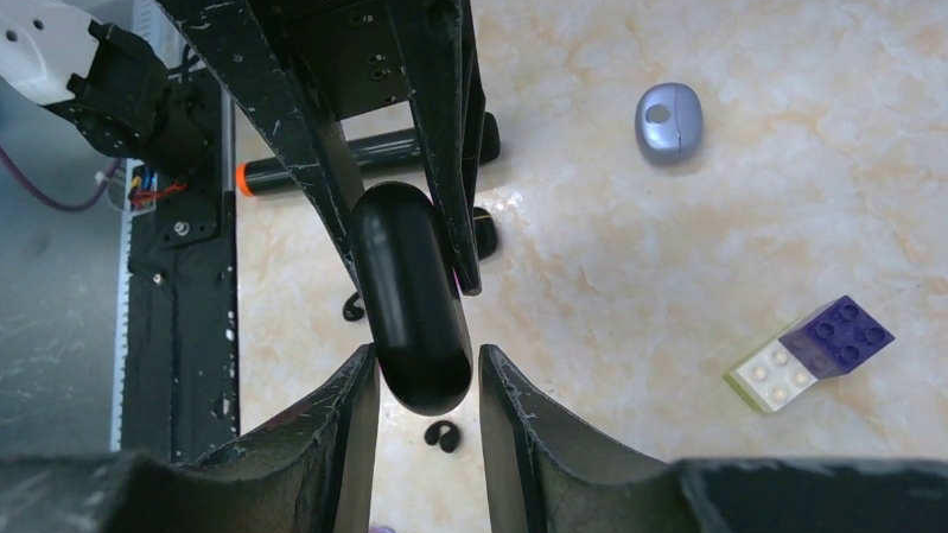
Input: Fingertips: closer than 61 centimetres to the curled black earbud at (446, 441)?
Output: Yep
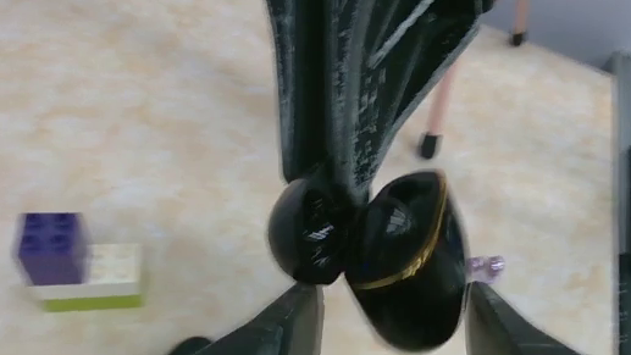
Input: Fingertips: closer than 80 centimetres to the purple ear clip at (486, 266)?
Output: Yep
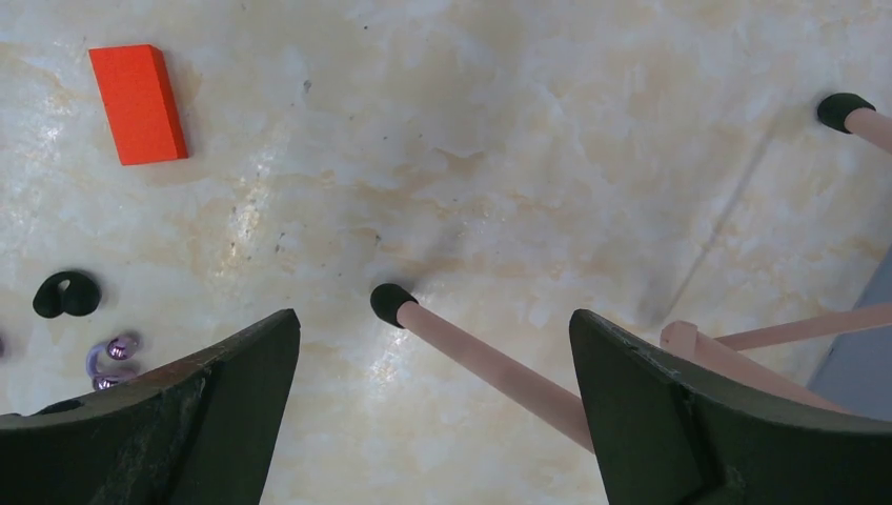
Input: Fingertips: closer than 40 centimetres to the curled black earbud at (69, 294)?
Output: Yep
